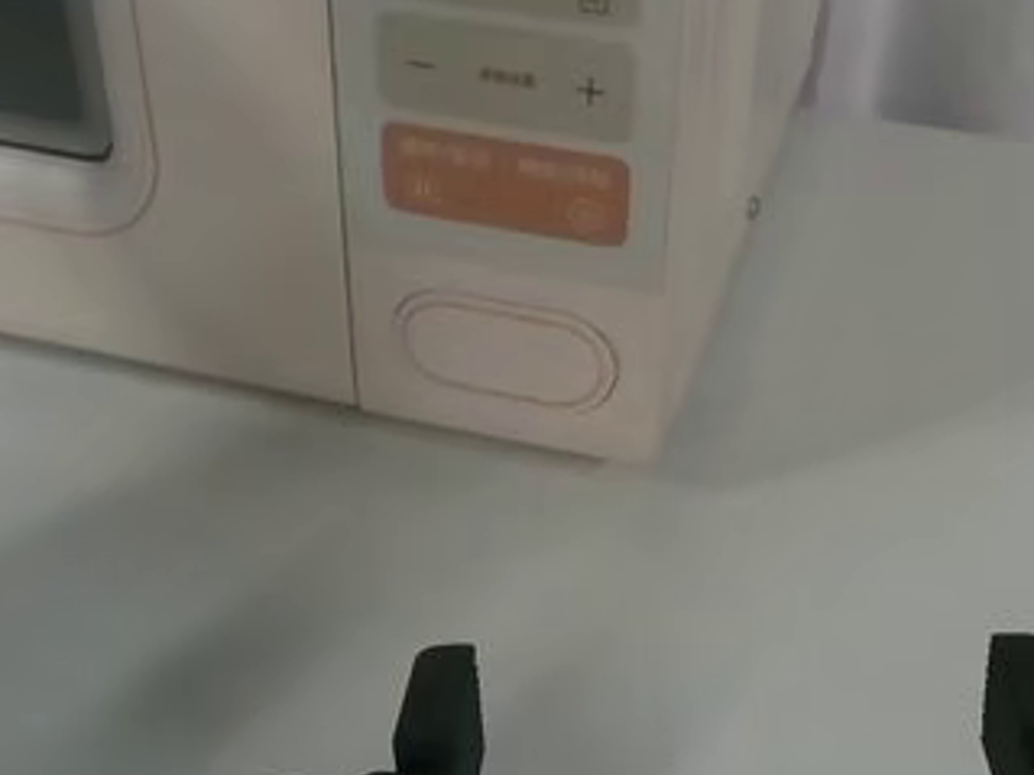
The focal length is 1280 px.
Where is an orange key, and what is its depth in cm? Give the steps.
Location: (507, 186)
Edges: (384, 166), (627, 205)
Span in the image = √((627 - 384)² + (205 - 166)²) = 246 px
Physical span ≈ 5.8 cm
Distance = focal length · physical span / span in the image = 1280 · 5.8 / 246 = 30.2 cm
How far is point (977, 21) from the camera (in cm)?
60.0
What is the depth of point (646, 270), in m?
0.296
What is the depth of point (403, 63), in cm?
28.1
